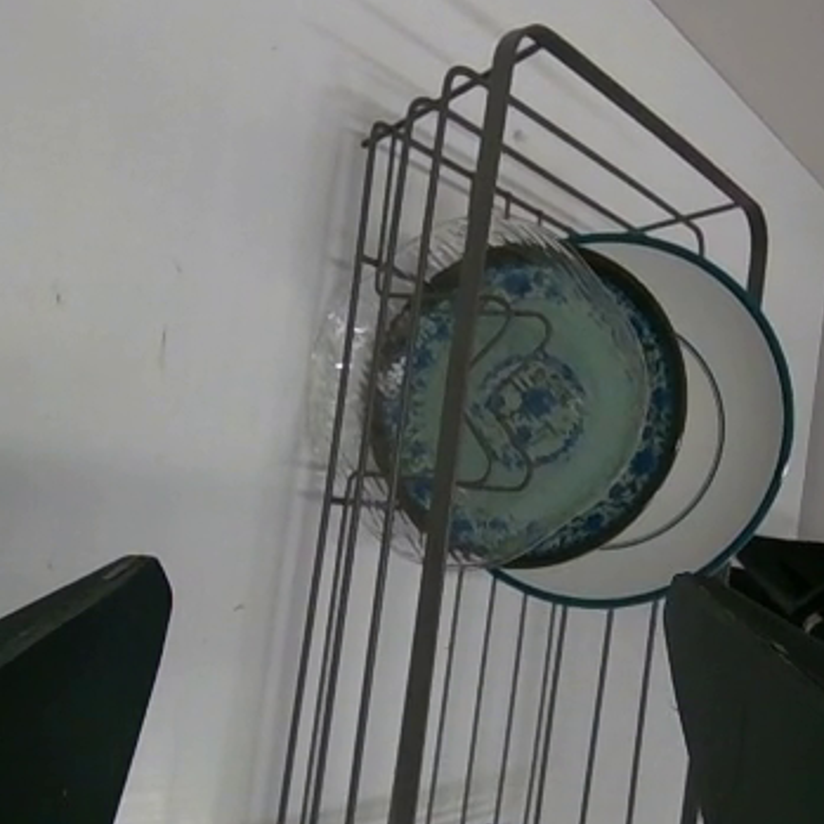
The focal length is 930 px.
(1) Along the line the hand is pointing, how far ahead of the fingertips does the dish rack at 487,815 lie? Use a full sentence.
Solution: Moving straight along its axis, the tool tip reaches the level of the dish rack at 487,815 after 117 millimeters.
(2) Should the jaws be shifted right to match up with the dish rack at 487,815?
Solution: yes
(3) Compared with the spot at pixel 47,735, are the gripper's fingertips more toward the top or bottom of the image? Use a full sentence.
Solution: The gripper's fingertips are closer to the top edge than the spot at pixel 47,735.
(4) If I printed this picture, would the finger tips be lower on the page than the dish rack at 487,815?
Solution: No.
